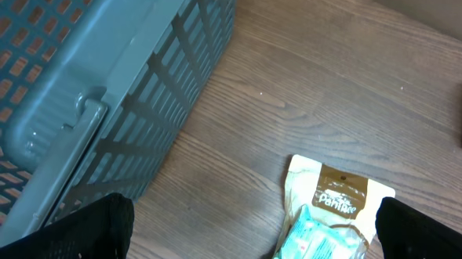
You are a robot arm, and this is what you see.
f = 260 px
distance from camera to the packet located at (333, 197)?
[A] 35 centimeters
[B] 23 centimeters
[A] 35 centimeters
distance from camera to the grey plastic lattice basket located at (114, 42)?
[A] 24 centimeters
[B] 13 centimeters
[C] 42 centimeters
[C] 42 centimeters
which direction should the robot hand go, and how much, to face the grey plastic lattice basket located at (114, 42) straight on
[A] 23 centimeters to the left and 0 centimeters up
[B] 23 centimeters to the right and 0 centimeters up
[A] 23 centimeters to the left and 0 centimeters up
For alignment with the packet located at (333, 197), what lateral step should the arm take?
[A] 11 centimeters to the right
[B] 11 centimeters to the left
[A] 11 centimeters to the right
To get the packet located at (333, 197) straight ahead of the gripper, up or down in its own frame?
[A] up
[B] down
[B] down
